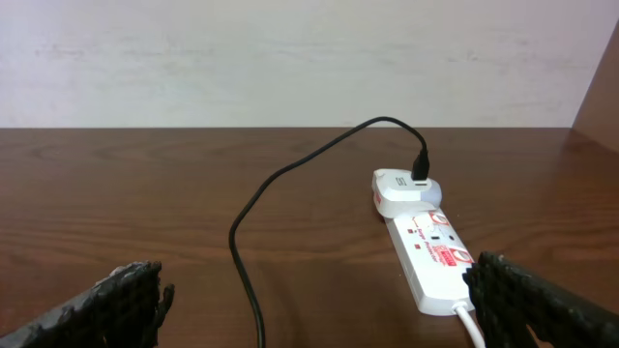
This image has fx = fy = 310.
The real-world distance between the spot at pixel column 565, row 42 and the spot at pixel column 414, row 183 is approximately 45.8 centimeters.
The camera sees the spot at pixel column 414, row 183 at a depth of 34.5 centimeters.
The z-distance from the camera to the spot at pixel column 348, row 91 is 58.5 centimeters.
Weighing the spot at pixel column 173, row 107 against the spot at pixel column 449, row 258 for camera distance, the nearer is the spot at pixel column 449, row 258.
